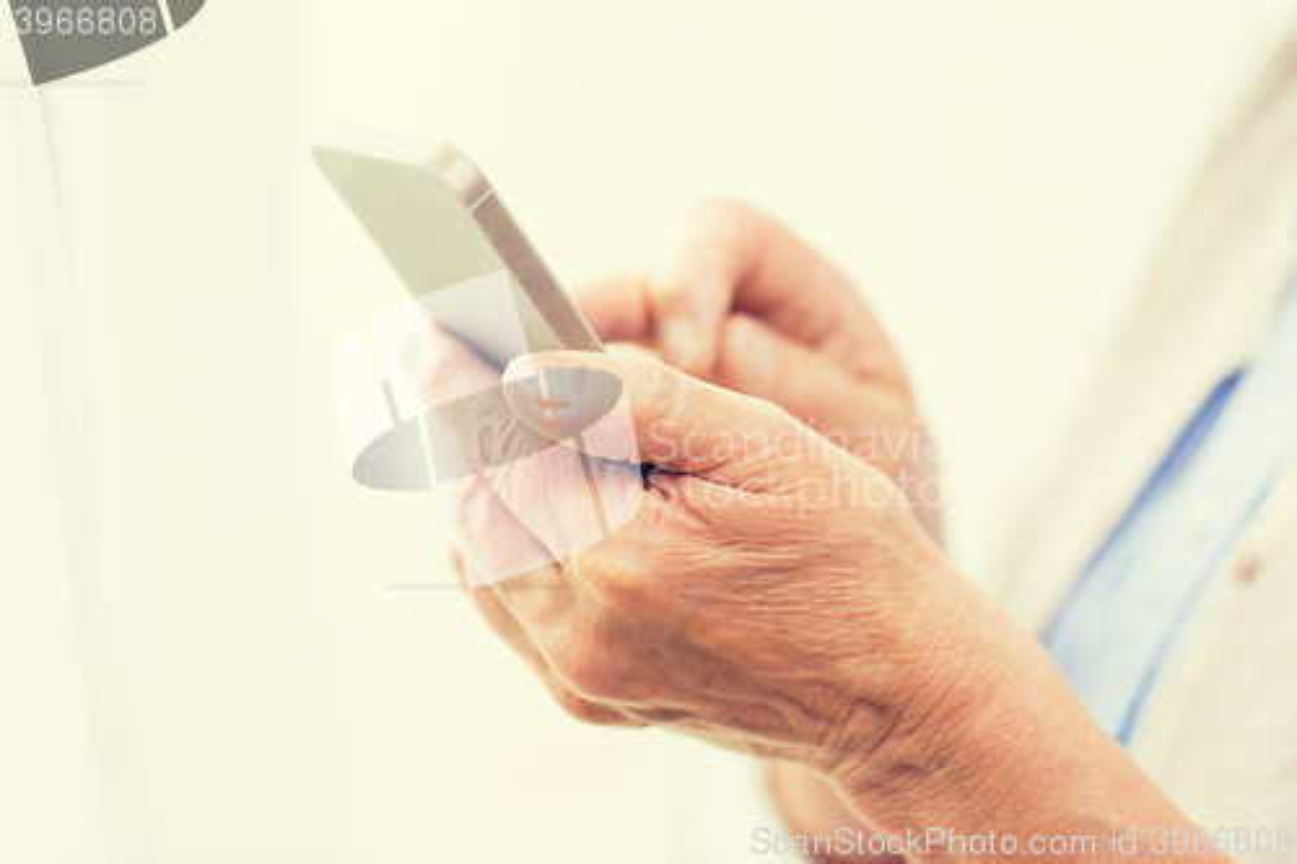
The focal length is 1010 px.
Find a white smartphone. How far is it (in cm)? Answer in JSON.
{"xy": [450, 237], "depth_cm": 22.1}
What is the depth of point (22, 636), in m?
0.29
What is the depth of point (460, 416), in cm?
25.5
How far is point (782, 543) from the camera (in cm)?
23.0
